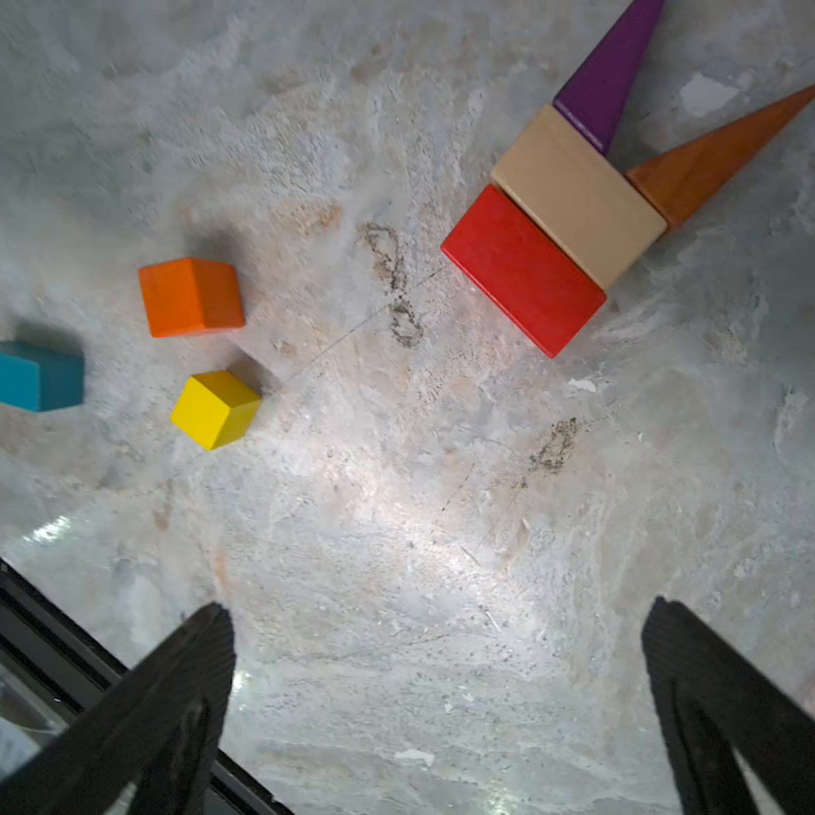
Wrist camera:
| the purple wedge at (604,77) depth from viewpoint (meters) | 0.160 |
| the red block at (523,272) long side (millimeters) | 58 |
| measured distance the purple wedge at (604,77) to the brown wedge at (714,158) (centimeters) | 4.6 |
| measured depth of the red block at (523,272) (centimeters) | 16.7 |
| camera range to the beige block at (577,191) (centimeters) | 16.1 |
